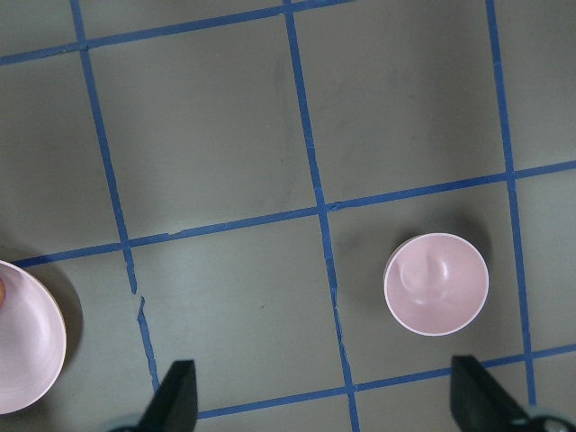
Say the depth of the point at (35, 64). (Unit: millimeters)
Approx. 484 millimeters.
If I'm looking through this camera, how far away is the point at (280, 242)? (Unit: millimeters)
Approx. 518 millimeters.
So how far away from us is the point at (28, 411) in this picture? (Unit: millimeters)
Approx. 534 millimeters.
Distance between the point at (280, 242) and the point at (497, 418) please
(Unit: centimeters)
Approx. 41.1 centimeters.
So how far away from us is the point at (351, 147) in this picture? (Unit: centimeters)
Approx. 50.6 centimeters.
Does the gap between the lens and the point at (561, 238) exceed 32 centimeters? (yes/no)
Yes.
